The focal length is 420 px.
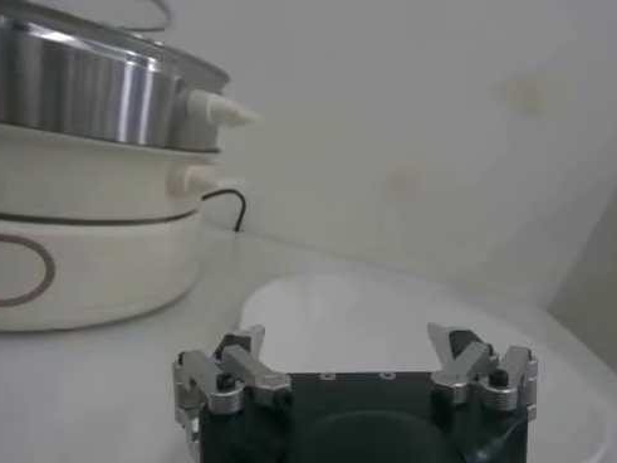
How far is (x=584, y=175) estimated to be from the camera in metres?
0.626

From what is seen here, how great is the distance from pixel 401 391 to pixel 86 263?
9.85 inches

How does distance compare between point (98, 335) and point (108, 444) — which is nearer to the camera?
point (108, 444)

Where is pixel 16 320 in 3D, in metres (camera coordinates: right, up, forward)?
(-0.200, -0.061, 0.291)

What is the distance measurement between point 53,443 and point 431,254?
0.576 meters

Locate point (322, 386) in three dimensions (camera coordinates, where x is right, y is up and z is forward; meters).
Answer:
(0.005, -0.059, 0.156)

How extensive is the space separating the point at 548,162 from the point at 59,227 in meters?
0.653

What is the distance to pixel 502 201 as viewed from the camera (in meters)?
0.650

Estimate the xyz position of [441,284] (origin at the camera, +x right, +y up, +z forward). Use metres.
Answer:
(0.218, -0.087, 0.664)

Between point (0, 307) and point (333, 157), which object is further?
point (333, 157)

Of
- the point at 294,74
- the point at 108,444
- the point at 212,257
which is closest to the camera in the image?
the point at 108,444

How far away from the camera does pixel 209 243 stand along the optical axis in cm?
62.0

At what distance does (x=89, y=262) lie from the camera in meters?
0.306

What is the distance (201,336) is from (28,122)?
7.79 inches

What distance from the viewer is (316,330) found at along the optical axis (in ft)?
1.309

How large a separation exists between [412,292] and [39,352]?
385 mm

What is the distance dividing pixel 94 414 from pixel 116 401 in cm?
1.5

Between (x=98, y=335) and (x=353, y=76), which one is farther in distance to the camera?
(x=353, y=76)

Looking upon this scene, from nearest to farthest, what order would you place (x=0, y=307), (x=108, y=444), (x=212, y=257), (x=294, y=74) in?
(x=108, y=444) → (x=0, y=307) → (x=212, y=257) → (x=294, y=74)

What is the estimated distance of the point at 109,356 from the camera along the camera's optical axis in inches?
11.85

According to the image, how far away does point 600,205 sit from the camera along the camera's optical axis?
0.629 metres

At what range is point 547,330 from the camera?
21.56 inches

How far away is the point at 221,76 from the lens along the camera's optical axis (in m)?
0.374
